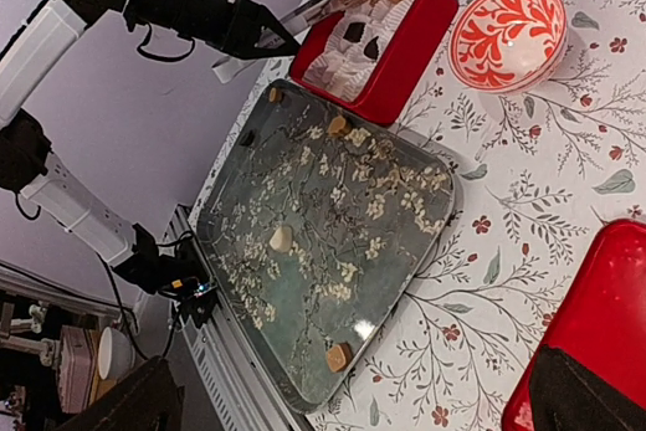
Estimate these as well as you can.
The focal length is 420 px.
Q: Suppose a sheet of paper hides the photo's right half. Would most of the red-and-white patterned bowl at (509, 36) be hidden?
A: Yes
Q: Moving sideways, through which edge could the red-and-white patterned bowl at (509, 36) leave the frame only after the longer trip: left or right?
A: Left
